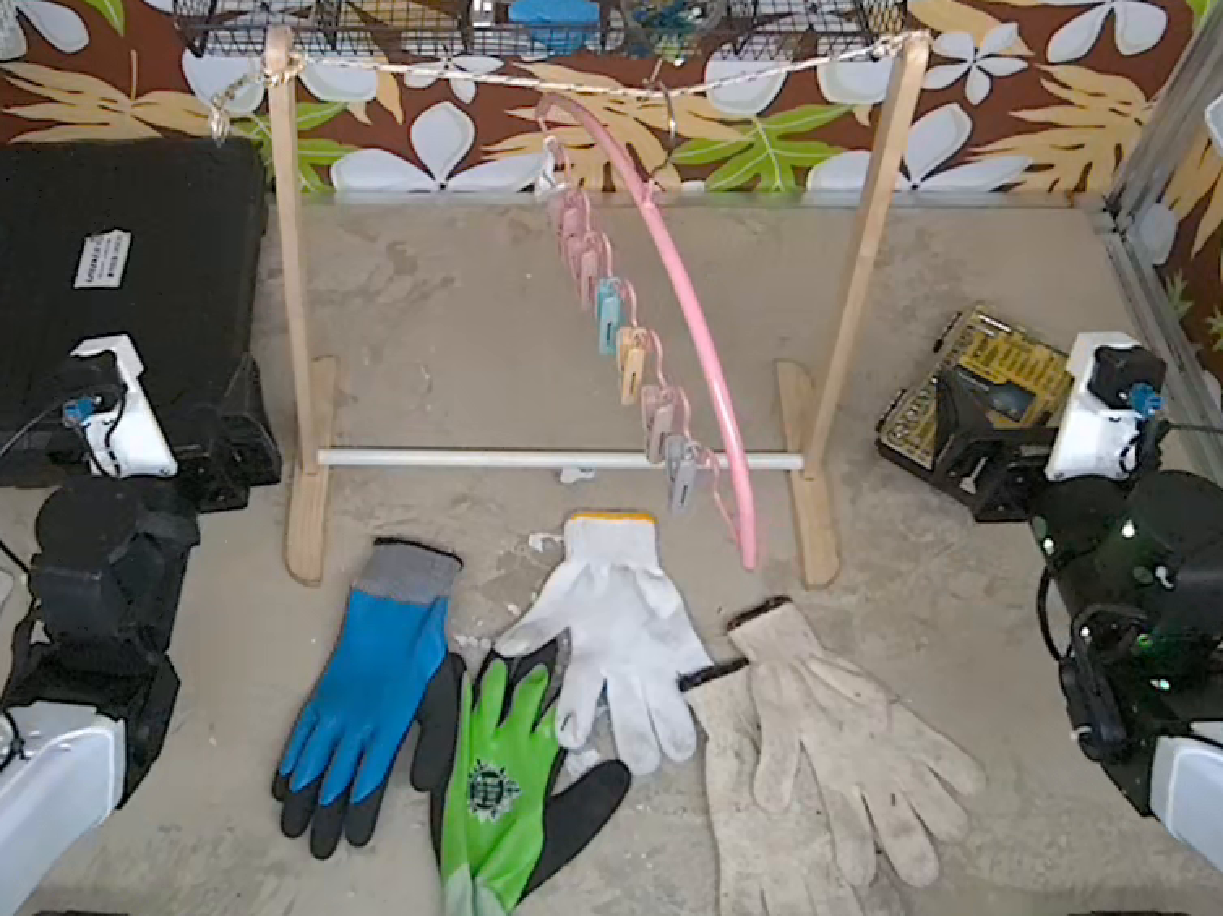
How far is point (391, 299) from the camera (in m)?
1.156
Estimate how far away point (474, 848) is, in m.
0.817
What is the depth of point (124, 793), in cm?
63.2
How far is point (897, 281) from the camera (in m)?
1.174
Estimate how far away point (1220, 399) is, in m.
1.131
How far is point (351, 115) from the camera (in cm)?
119.7
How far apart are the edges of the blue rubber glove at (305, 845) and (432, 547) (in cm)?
23.3
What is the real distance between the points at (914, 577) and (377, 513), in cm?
44.6
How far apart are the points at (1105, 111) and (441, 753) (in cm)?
90.1
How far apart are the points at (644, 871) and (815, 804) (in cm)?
12.9
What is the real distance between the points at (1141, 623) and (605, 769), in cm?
39.3
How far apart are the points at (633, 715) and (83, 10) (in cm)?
78.2
